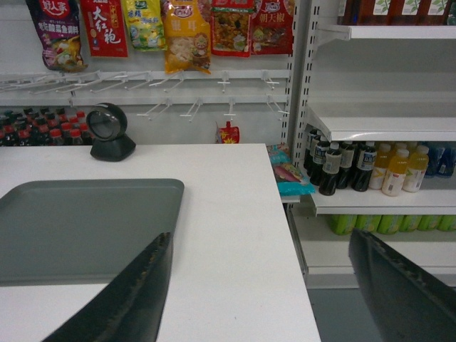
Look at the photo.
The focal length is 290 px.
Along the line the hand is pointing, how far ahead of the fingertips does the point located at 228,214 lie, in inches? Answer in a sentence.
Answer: It's 13.5 inches.
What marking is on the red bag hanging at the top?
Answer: It has large white Chinese characters on it.
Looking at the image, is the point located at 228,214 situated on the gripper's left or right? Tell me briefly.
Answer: Hmm, left.
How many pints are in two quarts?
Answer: Four pints.
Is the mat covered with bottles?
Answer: No, the mat is empty.
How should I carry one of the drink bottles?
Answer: Grip it firmly and keep it upright.
